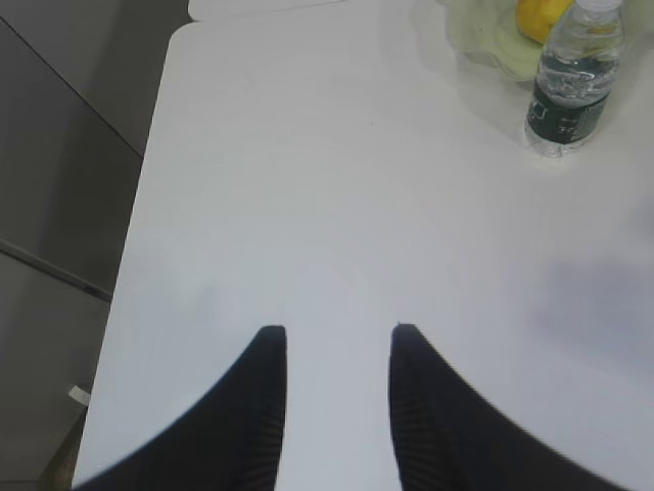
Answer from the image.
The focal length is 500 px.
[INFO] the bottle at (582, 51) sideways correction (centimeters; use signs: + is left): -18.5
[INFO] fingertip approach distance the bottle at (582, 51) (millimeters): 300
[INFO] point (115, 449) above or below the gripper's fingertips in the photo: below
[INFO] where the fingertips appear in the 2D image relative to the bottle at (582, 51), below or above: below
